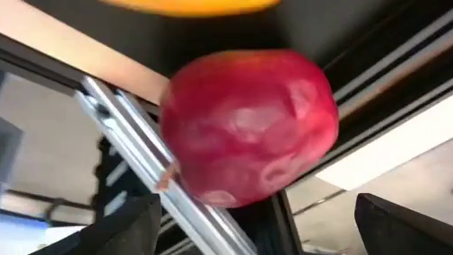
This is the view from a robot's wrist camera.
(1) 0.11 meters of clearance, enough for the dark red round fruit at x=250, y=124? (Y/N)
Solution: Y
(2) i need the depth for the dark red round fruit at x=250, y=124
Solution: around 117 millimeters
